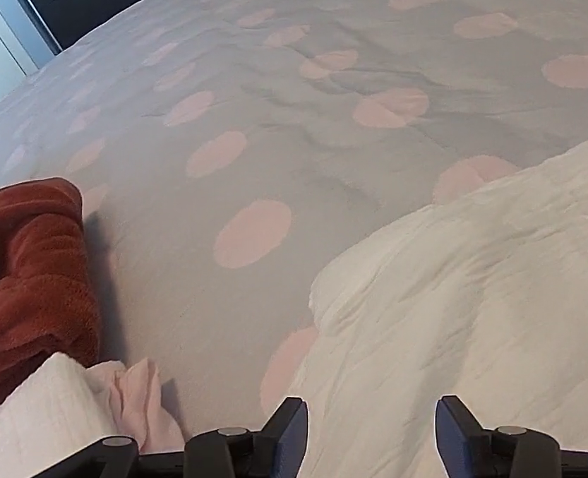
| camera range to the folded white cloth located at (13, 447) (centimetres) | 24.7 |
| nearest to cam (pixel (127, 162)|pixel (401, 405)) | pixel (401, 405) |
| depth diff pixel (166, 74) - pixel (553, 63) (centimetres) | 35.9 |
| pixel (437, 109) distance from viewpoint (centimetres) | 46.3 |
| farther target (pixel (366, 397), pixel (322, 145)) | pixel (322, 145) |
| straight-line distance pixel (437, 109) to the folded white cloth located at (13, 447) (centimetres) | 42.8 |
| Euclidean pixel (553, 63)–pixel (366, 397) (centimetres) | 38.3 |
